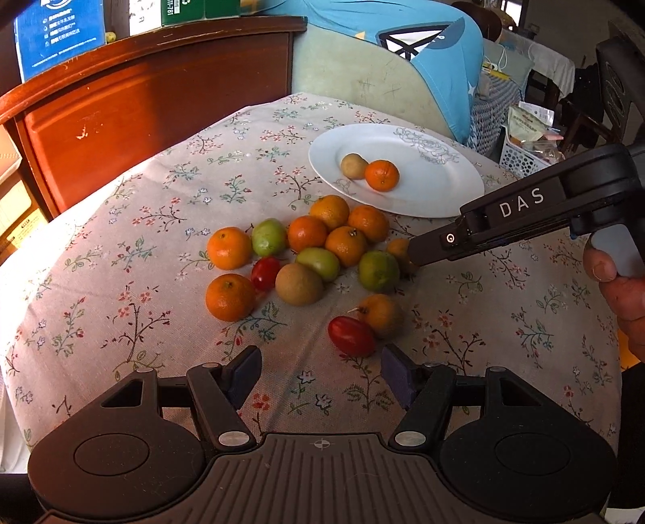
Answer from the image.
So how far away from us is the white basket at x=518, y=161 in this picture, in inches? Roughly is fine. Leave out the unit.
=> 39
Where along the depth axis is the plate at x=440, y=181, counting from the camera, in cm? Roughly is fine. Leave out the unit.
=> 31
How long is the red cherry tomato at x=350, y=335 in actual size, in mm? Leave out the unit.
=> 31
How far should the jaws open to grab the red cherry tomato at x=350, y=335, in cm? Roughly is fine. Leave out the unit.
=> 2
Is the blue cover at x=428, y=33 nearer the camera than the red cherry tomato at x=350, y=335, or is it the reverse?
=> red cherry tomato
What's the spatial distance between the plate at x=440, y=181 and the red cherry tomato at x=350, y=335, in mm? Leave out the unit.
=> 235
